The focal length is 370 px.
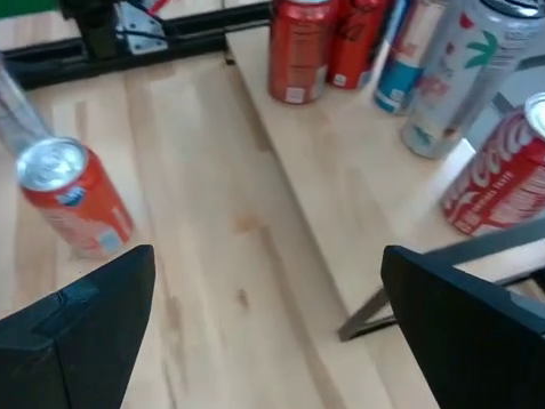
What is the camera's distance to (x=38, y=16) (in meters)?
0.574

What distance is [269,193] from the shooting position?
415 mm

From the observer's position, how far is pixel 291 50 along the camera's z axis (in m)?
0.356

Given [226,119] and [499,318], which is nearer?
[499,318]

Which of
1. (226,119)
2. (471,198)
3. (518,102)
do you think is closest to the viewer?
(471,198)

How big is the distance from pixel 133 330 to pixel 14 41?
647mm

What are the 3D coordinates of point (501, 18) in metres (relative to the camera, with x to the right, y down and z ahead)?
(0.158, -0.129, 0.268)

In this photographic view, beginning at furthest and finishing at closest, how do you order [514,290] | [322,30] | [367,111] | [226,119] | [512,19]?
[226,119] → [367,111] → [514,290] → [322,30] → [512,19]

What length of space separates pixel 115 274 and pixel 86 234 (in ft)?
0.876

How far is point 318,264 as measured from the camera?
14.74 inches

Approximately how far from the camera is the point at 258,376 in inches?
12.52

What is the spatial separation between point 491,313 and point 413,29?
0.337 meters

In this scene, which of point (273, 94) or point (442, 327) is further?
point (273, 94)

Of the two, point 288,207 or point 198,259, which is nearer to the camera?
point 198,259

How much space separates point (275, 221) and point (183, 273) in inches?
4.34

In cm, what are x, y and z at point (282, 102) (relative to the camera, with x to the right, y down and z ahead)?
(1.1, -11.4, 41.4)

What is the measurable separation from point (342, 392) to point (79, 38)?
0.562m

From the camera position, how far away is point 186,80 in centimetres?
50.6

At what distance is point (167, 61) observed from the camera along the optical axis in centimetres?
52.5

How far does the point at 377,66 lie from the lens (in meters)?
0.460

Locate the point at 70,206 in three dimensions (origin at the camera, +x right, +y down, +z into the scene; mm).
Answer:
(-159, 1, 279)

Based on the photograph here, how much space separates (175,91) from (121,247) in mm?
233

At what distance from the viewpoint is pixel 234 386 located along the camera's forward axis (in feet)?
1.025
